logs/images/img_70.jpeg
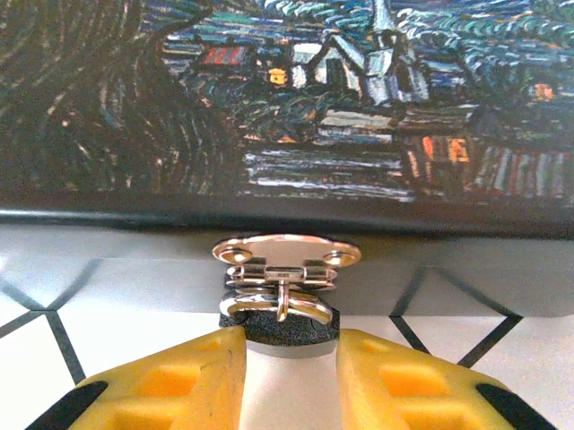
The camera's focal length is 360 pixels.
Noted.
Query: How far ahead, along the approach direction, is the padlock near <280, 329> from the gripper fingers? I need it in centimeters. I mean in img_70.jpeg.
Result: 1.0
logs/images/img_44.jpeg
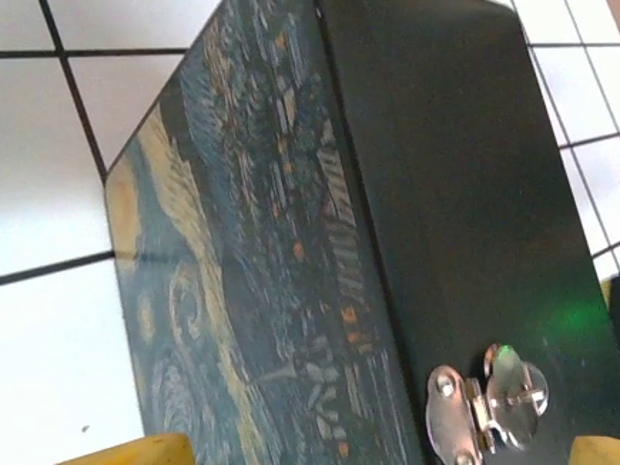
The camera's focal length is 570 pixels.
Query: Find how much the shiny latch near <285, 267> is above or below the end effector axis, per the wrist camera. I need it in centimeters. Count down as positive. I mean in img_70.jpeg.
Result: -2.7
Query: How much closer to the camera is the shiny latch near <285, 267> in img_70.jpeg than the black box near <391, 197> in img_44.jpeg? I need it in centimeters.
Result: 4.5
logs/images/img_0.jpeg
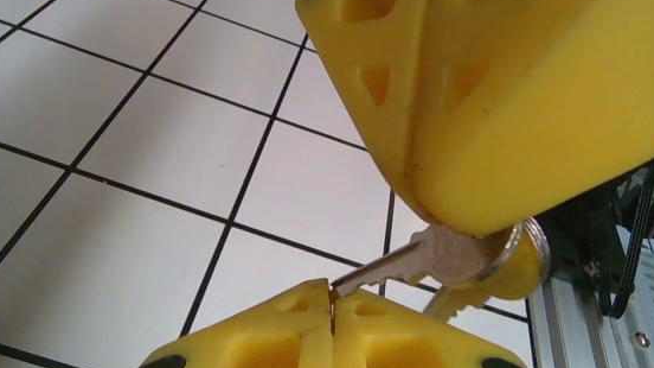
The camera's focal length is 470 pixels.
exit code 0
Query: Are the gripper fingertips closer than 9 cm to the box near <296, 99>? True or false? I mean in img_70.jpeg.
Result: True.
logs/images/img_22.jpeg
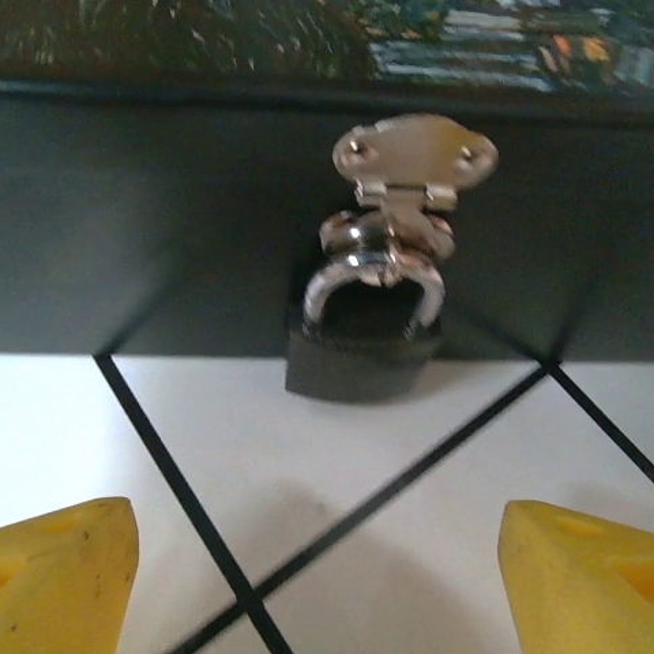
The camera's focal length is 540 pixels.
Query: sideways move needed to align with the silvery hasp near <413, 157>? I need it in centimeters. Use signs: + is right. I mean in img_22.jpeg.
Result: 1.3
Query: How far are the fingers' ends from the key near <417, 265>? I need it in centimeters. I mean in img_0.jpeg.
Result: 2.5
